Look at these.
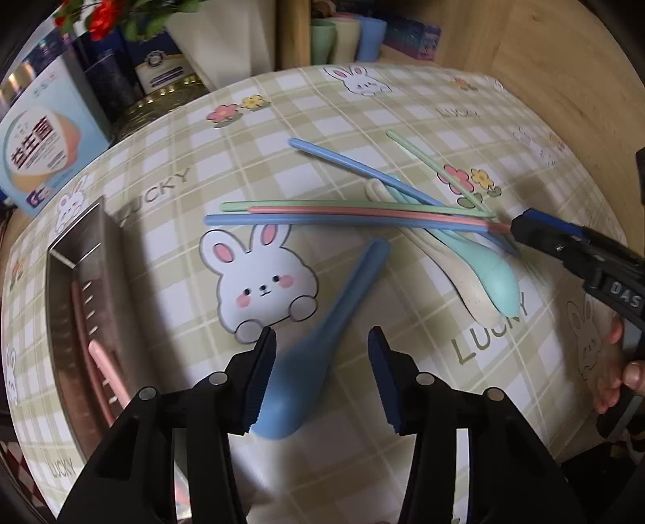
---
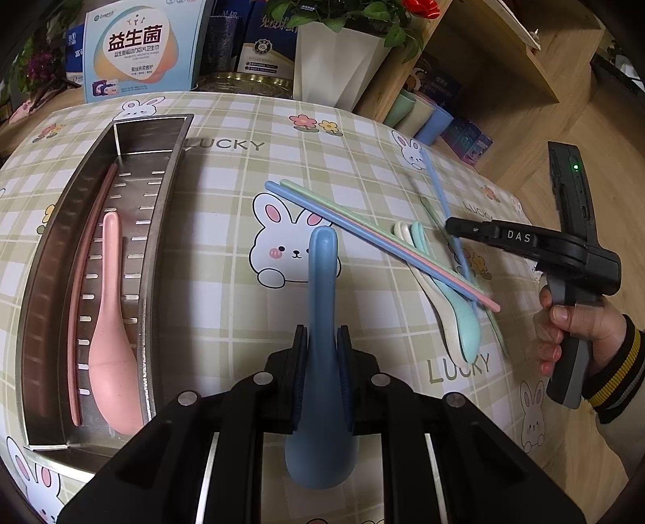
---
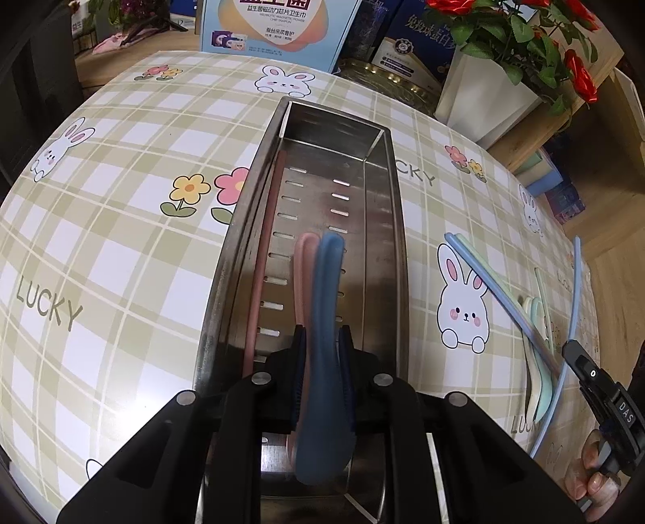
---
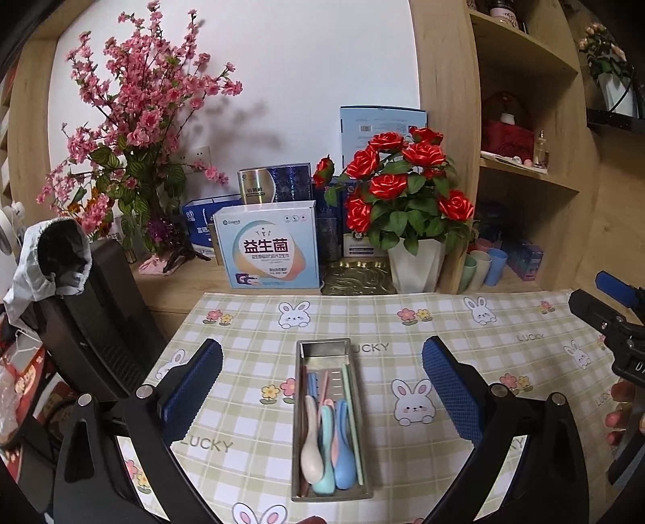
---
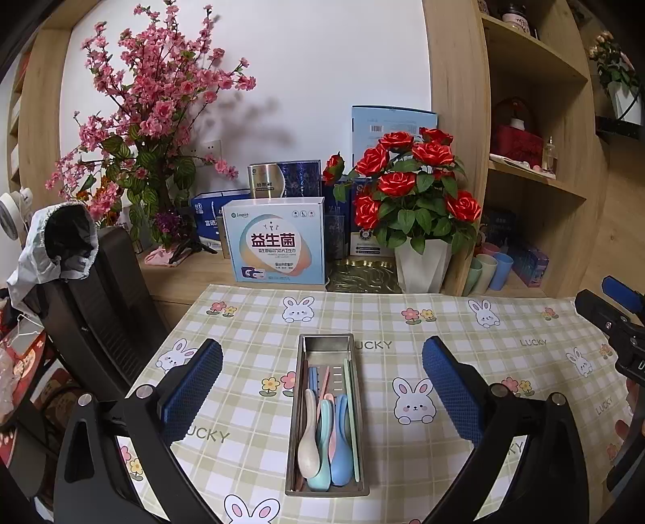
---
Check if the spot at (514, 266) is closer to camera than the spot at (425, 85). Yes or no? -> no
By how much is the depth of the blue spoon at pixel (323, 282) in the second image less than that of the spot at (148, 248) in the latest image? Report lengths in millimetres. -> 815
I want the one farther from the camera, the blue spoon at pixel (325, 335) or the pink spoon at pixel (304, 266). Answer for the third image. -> pink spoon
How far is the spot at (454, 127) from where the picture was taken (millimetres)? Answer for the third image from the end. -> 340
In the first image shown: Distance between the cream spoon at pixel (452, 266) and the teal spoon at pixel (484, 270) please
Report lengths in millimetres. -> 24
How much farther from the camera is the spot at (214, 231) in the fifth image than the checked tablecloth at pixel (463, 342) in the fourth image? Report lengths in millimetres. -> 434
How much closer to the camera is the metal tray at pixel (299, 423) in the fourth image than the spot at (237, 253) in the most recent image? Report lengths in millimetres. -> 379
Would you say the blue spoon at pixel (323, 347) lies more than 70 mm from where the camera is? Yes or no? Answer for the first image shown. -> yes
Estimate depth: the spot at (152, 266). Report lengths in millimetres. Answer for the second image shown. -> 104
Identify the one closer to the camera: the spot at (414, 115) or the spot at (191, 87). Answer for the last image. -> spot at (191, 87)
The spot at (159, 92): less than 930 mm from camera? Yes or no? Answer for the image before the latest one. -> yes
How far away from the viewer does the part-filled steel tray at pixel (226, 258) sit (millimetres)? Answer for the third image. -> 104
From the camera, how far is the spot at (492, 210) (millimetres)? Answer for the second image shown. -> 406
